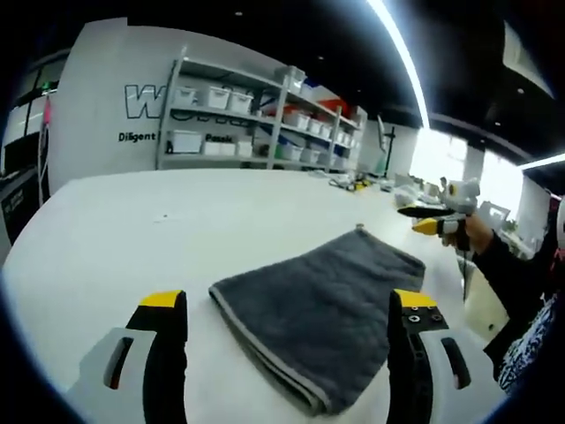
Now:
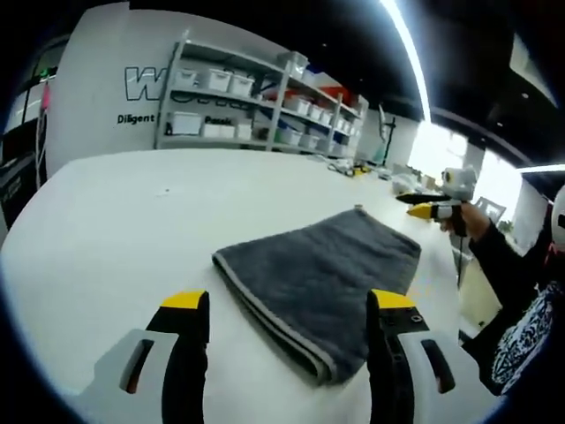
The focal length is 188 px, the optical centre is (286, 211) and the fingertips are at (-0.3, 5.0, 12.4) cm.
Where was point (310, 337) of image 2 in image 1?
[306, 374]
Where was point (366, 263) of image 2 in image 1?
[367, 289]
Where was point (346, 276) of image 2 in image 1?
[346, 305]
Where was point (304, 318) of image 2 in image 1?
[300, 354]
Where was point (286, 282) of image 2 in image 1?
[282, 316]
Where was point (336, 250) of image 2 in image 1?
[336, 277]
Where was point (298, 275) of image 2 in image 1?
[295, 307]
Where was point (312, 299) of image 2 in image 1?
[309, 333]
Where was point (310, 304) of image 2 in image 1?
[307, 338]
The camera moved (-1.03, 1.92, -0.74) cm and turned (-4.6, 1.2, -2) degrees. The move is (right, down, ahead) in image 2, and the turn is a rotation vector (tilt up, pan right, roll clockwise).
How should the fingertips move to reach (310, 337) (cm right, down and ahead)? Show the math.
Match in image 1: (306, 374)
Lens distortion: too large to triangulate
Depth by eye: about 12.3 cm
Right of the camera: about 2.0 cm
Down from the camera: about 10.0 cm
From the fingertips = (right, down, depth) - fingertips = (2.0, 10.0, 12.3) - (-0.3, 5.0, 12.4) = (2.3, 5.0, -0.1) cm
If I closed now, would that point be between the fingertips? no
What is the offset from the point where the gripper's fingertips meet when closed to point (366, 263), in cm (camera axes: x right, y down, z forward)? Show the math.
Match in image 1: (367, 289)
Lens distortion: too large to triangulate
Depth by eye: about 23.9 cm
Right of the camera: about 11.3 cm
Down from the camera: about 7.3 cm
From the fingertips = (right, down, depth) - fingertips = (11.3, 7.3, 23.9) - (-0.3, 5.0, 12.4) = (11.6, 2.3, 11.5) cm
If I closed now, would that point be between the fingertips? no
